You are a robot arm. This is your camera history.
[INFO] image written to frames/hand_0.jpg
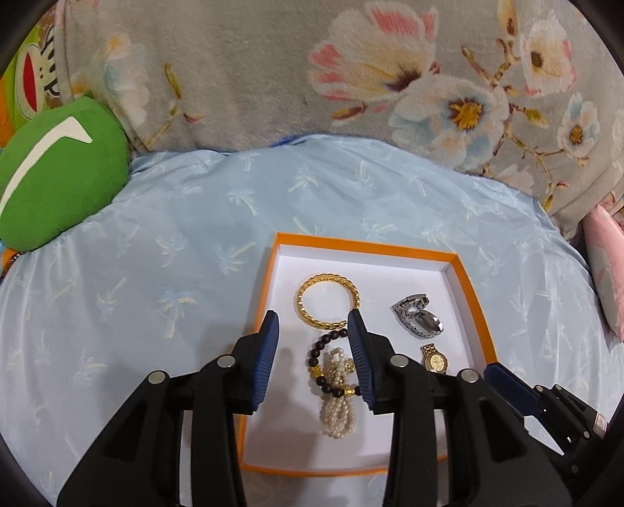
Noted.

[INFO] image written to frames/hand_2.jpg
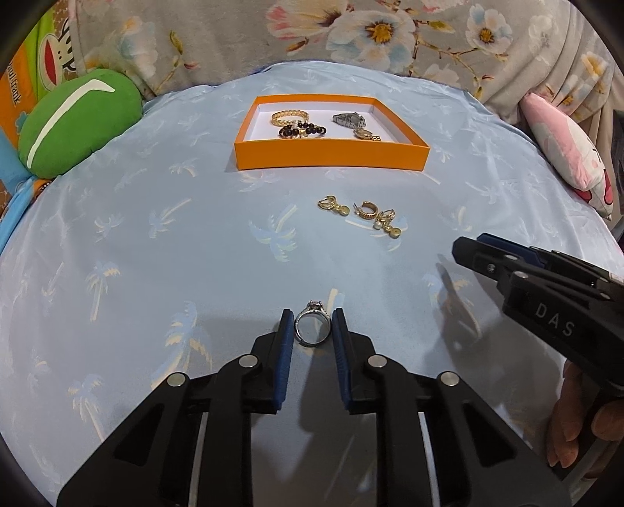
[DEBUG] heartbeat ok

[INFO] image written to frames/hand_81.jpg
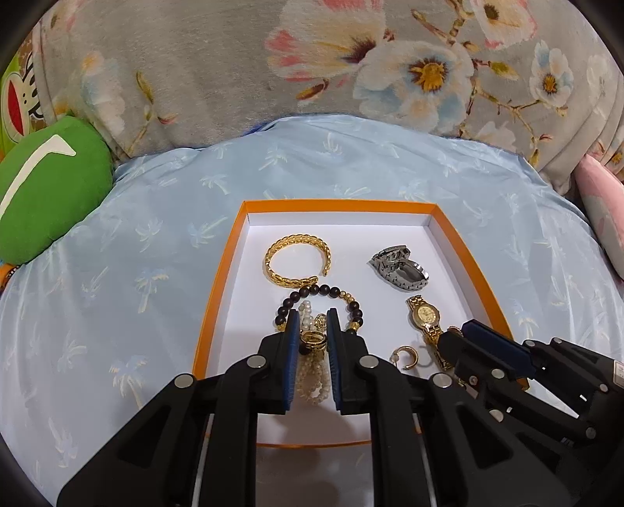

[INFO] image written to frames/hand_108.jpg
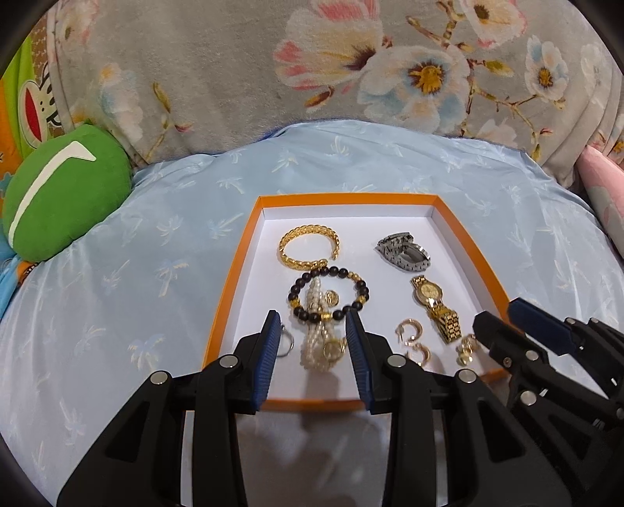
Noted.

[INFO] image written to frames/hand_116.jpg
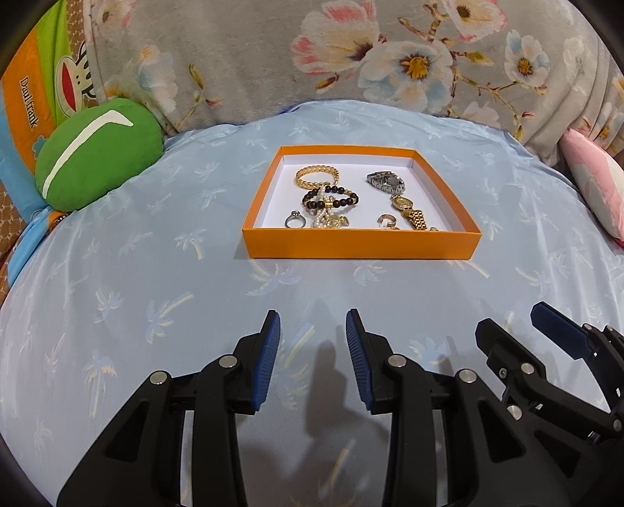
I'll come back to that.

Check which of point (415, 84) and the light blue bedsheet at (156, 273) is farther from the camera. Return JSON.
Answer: {"value": "point (415, 84)"}
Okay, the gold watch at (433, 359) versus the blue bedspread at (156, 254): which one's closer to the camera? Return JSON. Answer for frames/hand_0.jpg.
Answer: {"value": "gold watch"}
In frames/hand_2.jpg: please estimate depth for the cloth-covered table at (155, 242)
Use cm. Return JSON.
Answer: {"value_cm": 16.3}
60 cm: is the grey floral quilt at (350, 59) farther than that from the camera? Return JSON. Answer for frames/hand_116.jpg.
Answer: {"value": false}
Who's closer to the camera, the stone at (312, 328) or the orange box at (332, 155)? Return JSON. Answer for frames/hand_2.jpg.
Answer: {"value": "stone"}
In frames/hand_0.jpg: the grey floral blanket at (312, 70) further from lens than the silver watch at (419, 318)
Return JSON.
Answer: {"value": true}
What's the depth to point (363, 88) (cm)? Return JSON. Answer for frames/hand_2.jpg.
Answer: {"value_cm": 40.1}
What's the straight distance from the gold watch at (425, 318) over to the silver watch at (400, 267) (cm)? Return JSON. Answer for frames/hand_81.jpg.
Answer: {"value_cm": 5.1}
